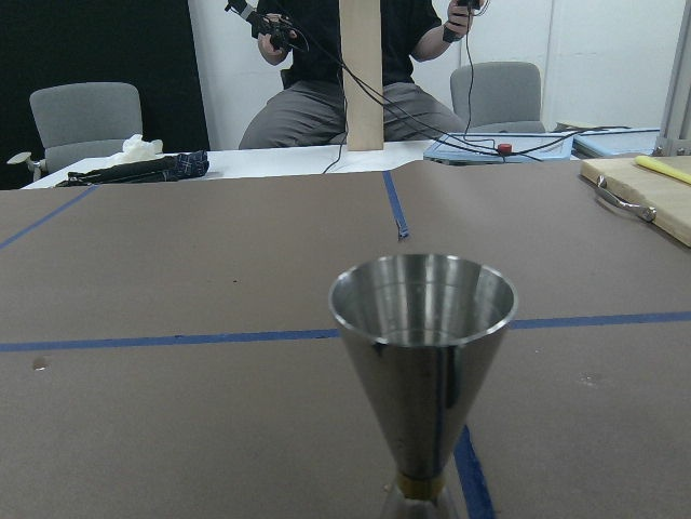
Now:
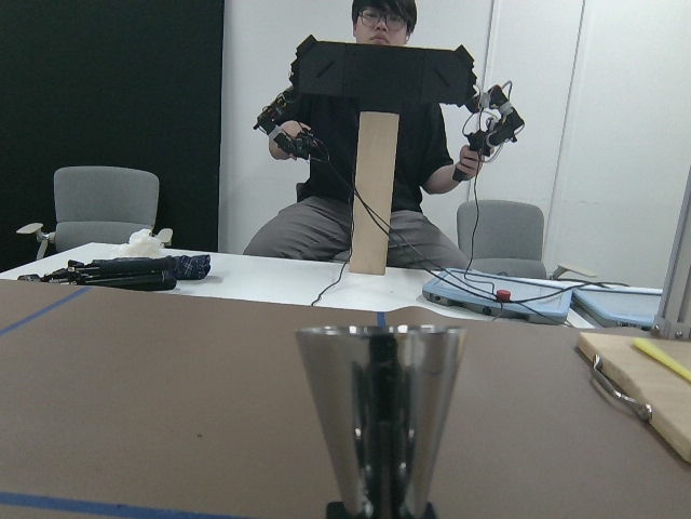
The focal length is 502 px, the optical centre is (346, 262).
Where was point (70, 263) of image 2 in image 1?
[70, 174]
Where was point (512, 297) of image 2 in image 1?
[513, 150]
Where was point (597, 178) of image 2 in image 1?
[594, 25]
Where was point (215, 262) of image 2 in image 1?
[212, 159]
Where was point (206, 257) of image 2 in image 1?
[203, 154]
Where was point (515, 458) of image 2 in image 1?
[528, 263]
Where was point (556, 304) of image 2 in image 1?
[558, 151]
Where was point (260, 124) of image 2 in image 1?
[233, 6]
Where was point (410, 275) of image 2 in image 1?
[409, 146]
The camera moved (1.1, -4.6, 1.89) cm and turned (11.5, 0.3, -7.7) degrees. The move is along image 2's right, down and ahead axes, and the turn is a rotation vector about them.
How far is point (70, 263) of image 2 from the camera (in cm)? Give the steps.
Match in image 1: (70, 174)
Lens distortion: small
Without the rotation = (70, 174) rotated by (-11.5, -0.3, 7.7) degrees = (80, 240)
Parallax in y = 240 − 263 = -23 px
Pixels from centre = 240 − 262 = -22 px
Depth = (focal length × move down − pixels from centre × move ahead) / parallax = (502 × (-4.6) − (-22) × 1.89) / (-23) = (-2309.2 − (-41.58)) / (-23) = -2267.62 / (-23) = 98.6 cm
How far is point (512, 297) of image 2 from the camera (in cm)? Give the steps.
Match in image 1: (513, 150)
Lens distortion: small
Without the rotation = (513, 150) rotated by (-11.5, -0.3, 7.7) degrees = (513, 275)
Parallax in y = 275 − 297 = -22 px
Pixels from centre = 275 − 262 = 13 px
Depth = (focal length × move down − pixels from centre × move ahead) / parallax = (502 × (-4.6) − 13 × 1.89) / (-22) = (-2309.2 − 24.57) / (-22) = -2333.77 / (-22) = 106.1 cm
